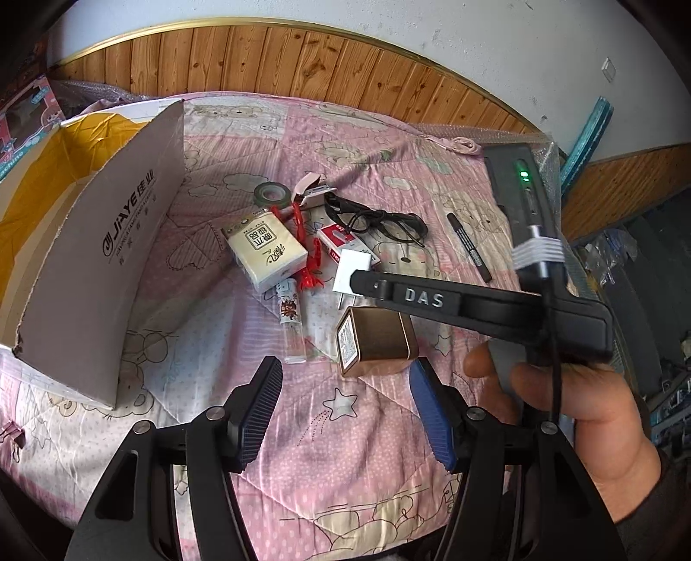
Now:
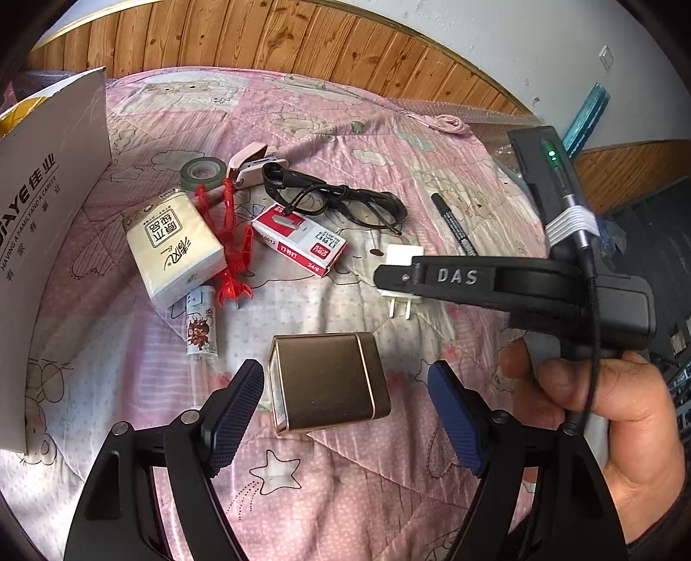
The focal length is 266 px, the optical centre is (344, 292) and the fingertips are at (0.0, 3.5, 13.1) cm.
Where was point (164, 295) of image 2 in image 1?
[265, 283]
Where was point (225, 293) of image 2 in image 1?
[304, 284]
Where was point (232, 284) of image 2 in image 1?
[311, 278]
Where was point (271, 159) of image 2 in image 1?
[325, 187]
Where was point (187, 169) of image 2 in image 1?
[259, 191]
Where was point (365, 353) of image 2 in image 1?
[403, 320]
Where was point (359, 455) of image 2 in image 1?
[396, 395]
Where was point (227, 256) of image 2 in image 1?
[307, 259]
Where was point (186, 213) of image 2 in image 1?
[277, 227]
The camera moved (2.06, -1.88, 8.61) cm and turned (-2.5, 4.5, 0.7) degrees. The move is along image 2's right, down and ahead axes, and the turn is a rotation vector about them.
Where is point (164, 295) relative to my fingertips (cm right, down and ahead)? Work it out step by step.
In image 1: (265, 283)
Lens distortion: too large to triangulate
Depth ≈ 13.1 cm
Right of the camera ≈ -10.7 cm
Down from the camera ≈ 0.2 cm
Offset = (right, down, depth) - fingertips = (-10.7, 0.2, 13.1) - (0.0, 3.5, 13.1) = (-10.7, -3.3, 0.0) cm
Between the fingers? no
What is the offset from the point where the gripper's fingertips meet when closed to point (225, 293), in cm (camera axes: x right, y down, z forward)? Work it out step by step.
In image 1: (304, 284)
Lens distortion: too large to triangulate
Depth ≈ 16.1 cm
Right of the camera ≈ -7.8 cm
Down from the camera ≈ 0.1 cm
Offset = (right, down, depth) - fingertips = (-7.8, 0.1, 16.1) - (0.0, 3.5, 13.1) = (-7.8, -3.4, 3.0) cm
Between the fingers? no
